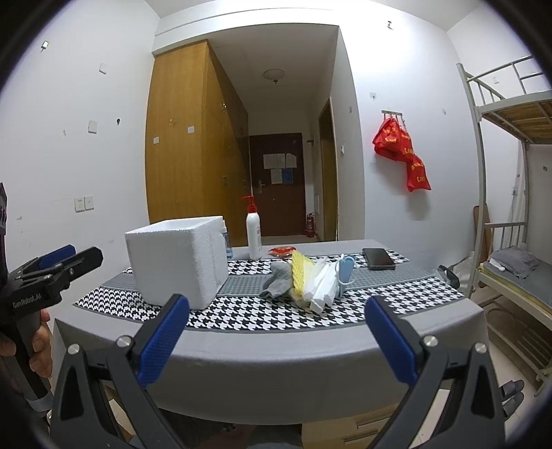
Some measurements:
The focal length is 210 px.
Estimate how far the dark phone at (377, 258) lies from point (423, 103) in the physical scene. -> 177.5 centimeters.
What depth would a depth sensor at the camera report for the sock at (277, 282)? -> 41.8 centimeters.
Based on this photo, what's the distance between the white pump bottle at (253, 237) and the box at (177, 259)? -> 31.0 centimeters.
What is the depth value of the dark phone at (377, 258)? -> 56.2 centimeters.
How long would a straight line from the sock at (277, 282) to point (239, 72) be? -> 285.5 centimeters.
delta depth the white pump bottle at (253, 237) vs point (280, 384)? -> 40.3 centimeters.
